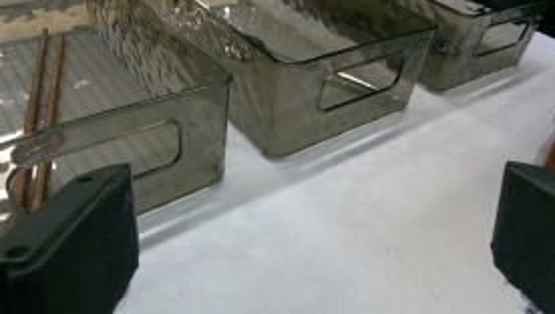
| camera distance pixel x=49, y=59 minus pixel x=37, y=141 | 0.187 m |
| pixel x=553, y=288 range from camera | 0.083 m |
| pixel x=385, y=33 depth from viewpoint | 0.373 m |
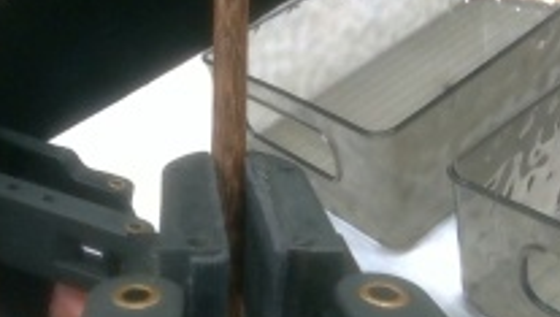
| camera distance pixel x=496, y=50 minus pixel x=547, y=299 | 0.164 m |
| pixel x=450, y=199 range from camera | 0.319 m |
| pixel x=537, y=125 depth from viewpoint | 0.265 m |
